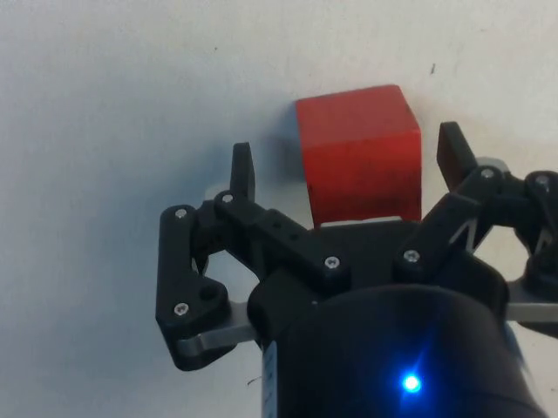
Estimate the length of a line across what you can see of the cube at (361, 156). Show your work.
Real size ≈ 4.9 cm
Edge pixels: (301, 164), (421, 150)
Apparent size = √((421 - 301)² + (164 - 150)²) = 121 px
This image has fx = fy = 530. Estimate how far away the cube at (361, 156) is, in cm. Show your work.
Distance from the camera = focal length · real size / apparent size = 530 · 4.9 / 121 = 21.5 cm
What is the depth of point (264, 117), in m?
0.270
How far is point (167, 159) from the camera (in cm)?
28.3
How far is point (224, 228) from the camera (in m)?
0.191
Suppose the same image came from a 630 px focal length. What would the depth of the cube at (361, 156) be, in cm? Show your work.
Distance from the camera = focal length · real size / apparent size = 630 · 4.9 / 121 = 25.5 cm
